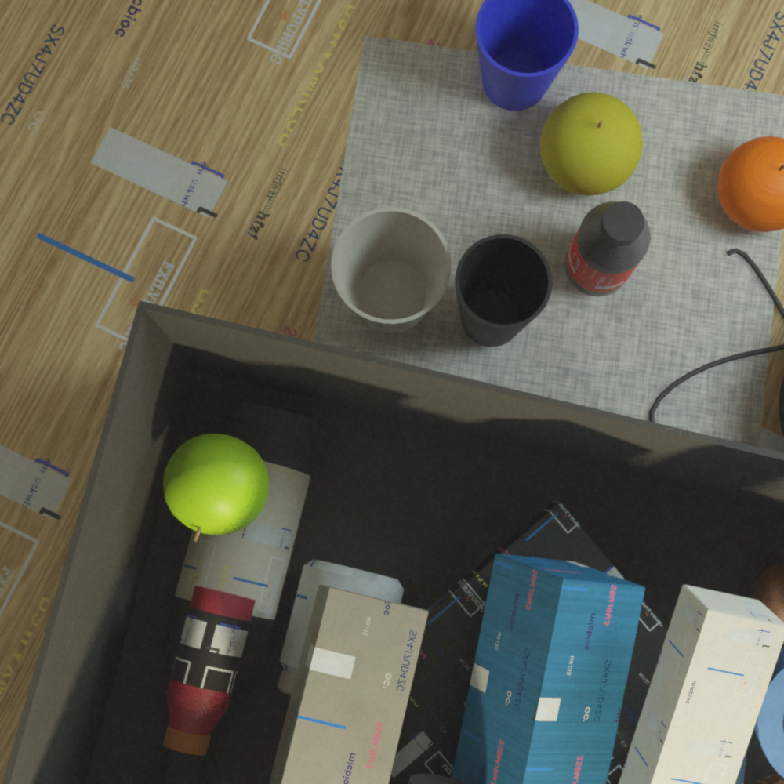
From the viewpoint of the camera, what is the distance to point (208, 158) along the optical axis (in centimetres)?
101.8

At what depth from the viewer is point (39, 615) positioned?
956 millimetres

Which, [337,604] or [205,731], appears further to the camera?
[205,731]

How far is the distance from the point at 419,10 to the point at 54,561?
0.546 meters

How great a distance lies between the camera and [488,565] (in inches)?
33.63

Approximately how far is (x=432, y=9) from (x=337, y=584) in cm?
49.4

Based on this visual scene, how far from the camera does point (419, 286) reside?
0.995m

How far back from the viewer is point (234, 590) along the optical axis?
2.895 ft

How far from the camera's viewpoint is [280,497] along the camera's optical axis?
90.0 centimetres

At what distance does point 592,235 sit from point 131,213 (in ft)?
1.242

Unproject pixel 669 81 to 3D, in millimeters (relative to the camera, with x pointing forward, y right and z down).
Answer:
(1029, 232, -261)

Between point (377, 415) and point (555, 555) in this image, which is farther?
point (377, 415)

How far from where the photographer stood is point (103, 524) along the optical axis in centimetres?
79.9

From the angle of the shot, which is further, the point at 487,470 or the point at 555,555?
the point at 487,470

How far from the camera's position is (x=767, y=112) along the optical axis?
1.024 m

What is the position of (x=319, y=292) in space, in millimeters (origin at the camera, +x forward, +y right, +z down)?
(999, -59, -81)

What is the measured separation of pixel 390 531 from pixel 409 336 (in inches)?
6.22
